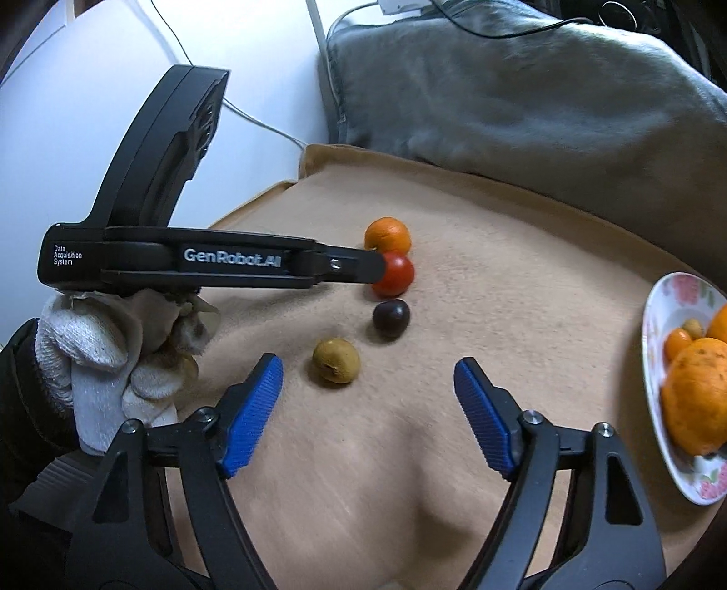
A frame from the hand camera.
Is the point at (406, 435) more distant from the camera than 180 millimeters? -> No.
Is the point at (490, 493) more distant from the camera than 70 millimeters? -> Yes.
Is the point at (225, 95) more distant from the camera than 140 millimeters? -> Yes.
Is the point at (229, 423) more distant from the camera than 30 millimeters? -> Yes.
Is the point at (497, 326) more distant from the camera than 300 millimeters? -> No.
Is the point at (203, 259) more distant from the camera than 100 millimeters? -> No.
